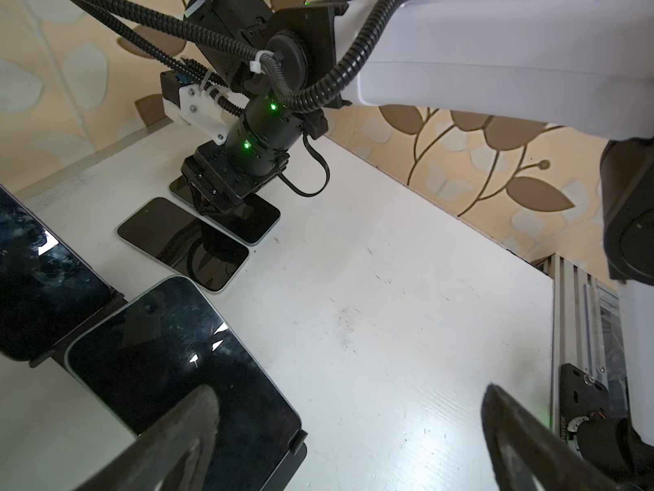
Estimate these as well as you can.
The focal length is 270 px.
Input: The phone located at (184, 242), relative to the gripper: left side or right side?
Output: Left.
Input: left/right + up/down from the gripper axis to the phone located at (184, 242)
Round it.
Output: Left 21 cm / down 7 cm.
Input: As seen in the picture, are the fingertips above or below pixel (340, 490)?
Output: Above.
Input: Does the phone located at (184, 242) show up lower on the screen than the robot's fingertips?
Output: No.
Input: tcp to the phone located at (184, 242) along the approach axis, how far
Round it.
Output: Around 25 cm.
